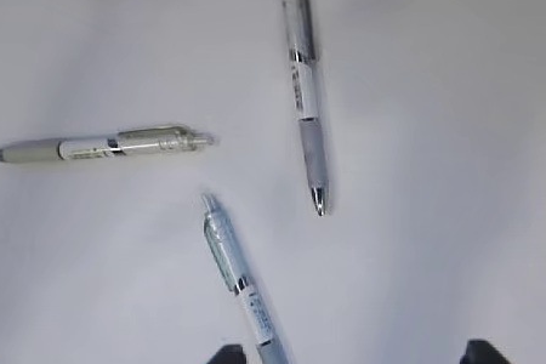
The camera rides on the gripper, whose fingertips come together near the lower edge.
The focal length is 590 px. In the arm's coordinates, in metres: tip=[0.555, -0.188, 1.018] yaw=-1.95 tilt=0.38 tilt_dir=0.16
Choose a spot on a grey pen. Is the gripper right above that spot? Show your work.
Grey pen: pixel (219, 229)
Going straight down, the gripper lands at: (418, 240)
Offset right in the image ≈ -0.116 m
Offset up in the image ≈ 0.005 m
Image right, in the arm's axes = (cos(yaw), sin(yaw)) = (cos(-1.95), sin(-1.95)) = (-0.370, -0.929)
Image up, in the arm's axes = (-sin(yaw), cos(yaw)) = (0.929, -0.370)
Move = offset right * image right + offset up * image up = -0.116 * (-0.370, -0.929) + 0.005 * (0.929, -0.370) = (0.048, 0.106) m
New position = tip + move = (0.555, -0.188) + (0.048, 0.106) = (0.603, -0.082) m
Distance to move = sqrt(0.048^2 + 0.106^2) = 0.116 m
Lined up (within 0.02 m)? 0.116 >= 0.02, so no
